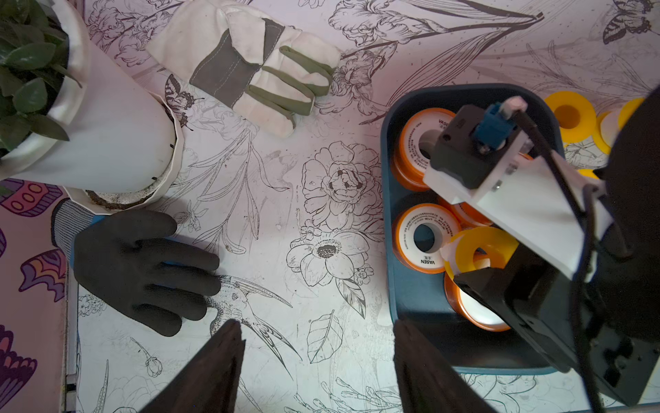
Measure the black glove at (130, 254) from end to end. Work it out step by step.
True size ≈ 17.6 cm
Endpoints: (88, 226), (207, 307)
Size in the image = √((207 − 88)² + (307 − 226)²) = 144 px
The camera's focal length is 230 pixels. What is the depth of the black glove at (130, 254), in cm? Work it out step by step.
Distance from the camera = focal length × true size ÷ size in the image = 230 × 17.6 ÷ 144 = 28.1 cm
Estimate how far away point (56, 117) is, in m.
0.171
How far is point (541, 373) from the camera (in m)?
0.190
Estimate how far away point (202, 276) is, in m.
0.274
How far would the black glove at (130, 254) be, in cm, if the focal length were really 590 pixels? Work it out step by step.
Distance from the camera = focal length × true size ÷ size in the image = 590 × 17.6 ÷ 144 = 72.1 cm
